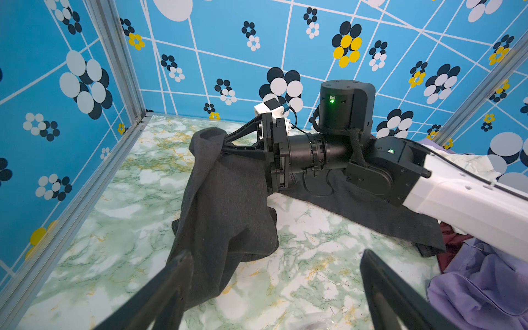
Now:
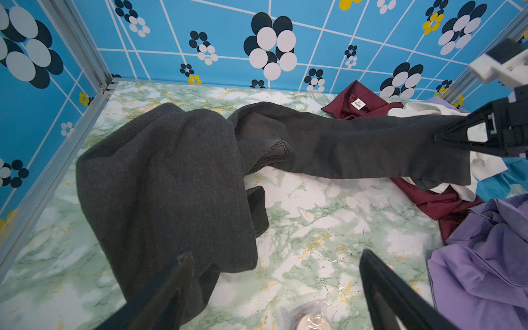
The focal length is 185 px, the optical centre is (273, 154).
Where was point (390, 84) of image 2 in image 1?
[385, 126]
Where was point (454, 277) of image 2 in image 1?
[454, 306]
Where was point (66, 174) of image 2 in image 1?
[104, 191]
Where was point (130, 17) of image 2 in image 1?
[171, 67]
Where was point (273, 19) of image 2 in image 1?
[285, 72]
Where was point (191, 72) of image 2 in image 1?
[213, 110]
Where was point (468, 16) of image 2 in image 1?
[446, 75]
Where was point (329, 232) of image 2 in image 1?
[333, 256]
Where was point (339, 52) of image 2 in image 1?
hidden
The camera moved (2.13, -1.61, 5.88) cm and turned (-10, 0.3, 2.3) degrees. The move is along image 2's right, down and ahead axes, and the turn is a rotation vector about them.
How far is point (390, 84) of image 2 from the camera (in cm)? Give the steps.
Match in image 1: (385, 126)
Lens distortion: small
Without the rotation = (385, 126) rotated by (10, -0.3, -2.3) degrees = (387, 87)
Parallax in x = 387 - 390 = -3 px, too small to triangulate
Depth: about 69.2 cm
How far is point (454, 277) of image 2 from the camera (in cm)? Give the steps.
Match in image 1: (454, 306)
Lens distortion: small, but non-square pixels can throw off triangulation
Depth: about 34.8 cm
